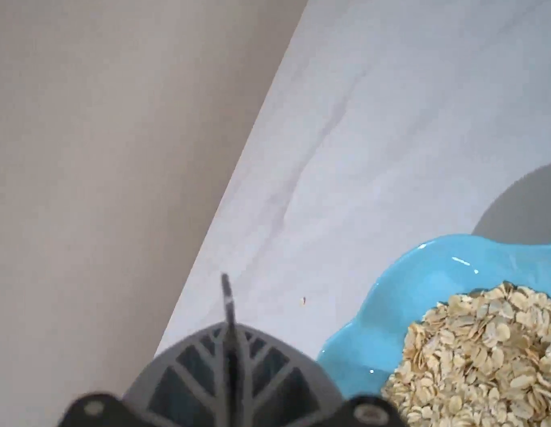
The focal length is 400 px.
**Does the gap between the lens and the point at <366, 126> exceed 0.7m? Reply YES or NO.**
NO

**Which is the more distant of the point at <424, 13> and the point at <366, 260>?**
the point at <424, 13>

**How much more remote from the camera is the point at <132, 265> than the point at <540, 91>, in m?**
about 0.646m

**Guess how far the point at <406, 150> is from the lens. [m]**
about 0.345m

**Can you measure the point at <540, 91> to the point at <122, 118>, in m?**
about 0.825m

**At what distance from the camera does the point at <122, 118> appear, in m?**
about 0.865m

